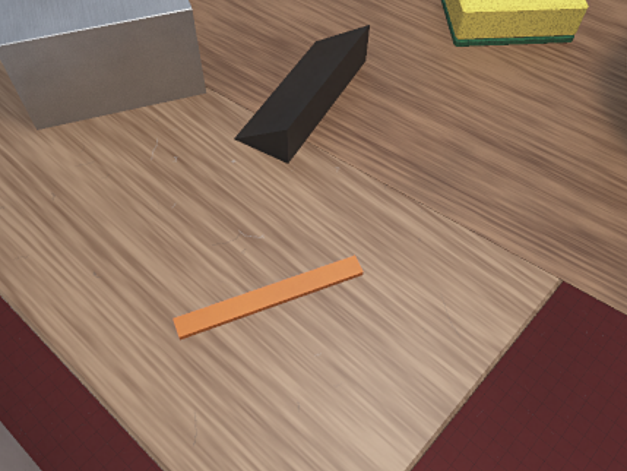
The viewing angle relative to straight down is 33°.
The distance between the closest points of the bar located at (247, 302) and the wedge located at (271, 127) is 79 millimeters.
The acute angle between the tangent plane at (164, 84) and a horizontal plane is 90°.
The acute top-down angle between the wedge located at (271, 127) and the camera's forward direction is 28°.
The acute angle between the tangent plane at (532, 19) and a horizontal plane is 90°.
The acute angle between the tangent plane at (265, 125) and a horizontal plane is 37°.
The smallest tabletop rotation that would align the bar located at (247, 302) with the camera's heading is 66°.
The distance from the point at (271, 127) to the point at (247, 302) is 113 millimeters.
